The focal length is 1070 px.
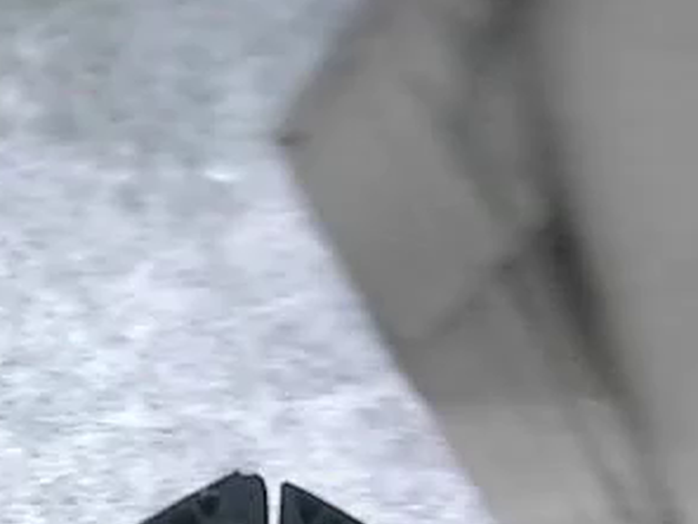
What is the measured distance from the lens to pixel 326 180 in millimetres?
132

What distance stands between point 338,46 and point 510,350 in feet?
0.168

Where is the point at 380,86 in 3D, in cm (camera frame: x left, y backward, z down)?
(-0.4, -12.4, -2.0)

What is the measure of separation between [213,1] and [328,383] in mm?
61

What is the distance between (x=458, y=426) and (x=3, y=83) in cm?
8.0

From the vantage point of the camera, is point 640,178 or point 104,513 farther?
point 104,513

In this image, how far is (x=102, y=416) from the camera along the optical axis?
0.165 metres

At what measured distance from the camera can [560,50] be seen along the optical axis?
12.1cm

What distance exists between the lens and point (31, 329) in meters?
0.153

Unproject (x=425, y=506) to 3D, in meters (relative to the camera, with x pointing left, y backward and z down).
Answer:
(-0.012, -0.173, 0.040)

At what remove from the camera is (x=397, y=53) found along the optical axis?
4.79 inches

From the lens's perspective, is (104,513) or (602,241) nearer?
(602,241)

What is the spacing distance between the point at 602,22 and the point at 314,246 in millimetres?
46

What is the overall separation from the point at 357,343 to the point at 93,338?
3.8 centimetres

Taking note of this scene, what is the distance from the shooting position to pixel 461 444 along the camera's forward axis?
0.163m

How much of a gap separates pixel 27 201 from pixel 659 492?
103 mm

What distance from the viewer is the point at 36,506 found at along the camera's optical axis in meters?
0.179

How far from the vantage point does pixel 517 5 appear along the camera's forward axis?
11.8 centimetres

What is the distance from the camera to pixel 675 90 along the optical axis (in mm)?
124

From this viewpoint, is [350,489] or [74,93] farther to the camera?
[350,489]

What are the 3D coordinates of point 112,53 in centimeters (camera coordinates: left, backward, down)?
(2.7, -12.4, -2.4)
